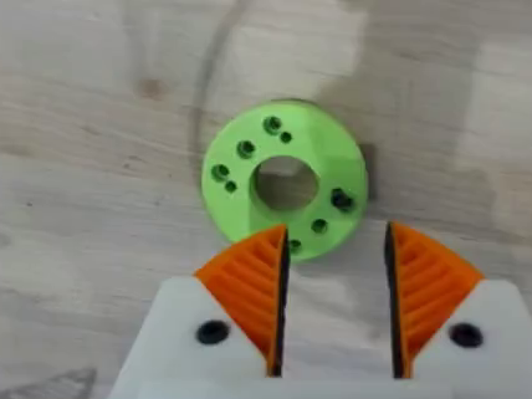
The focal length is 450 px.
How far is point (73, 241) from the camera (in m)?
0.279
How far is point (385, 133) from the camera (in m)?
0.248
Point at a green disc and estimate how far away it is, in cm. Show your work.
Pixel: (286, 128)
Opposite edges: (207, 153), (366, 200)
Apparent size = √((366 - 207)² + (200 - 153)²) = 166 px
Real size ≈ 8.7 cm
Distance = focal length · real size / apparent size = 450 · 8.7 / 166 = 23.6 cm
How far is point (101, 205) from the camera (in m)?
0.269
